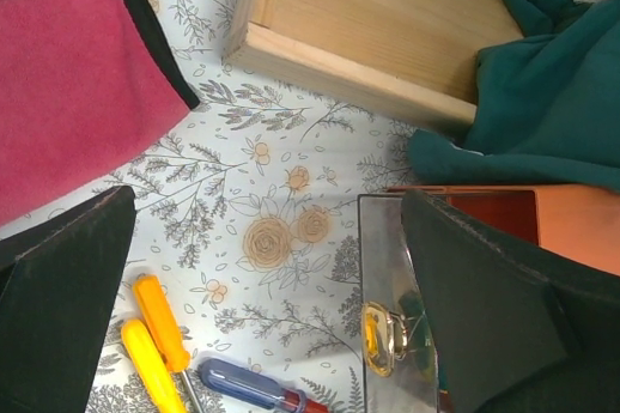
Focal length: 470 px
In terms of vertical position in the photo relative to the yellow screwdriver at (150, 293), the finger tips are further up.
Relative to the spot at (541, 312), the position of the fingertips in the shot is higher.
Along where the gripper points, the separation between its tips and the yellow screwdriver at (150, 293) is 3.8 cm.
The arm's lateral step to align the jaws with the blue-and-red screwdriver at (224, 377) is 3.1 cm to the left.
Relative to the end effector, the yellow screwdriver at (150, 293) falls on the left.
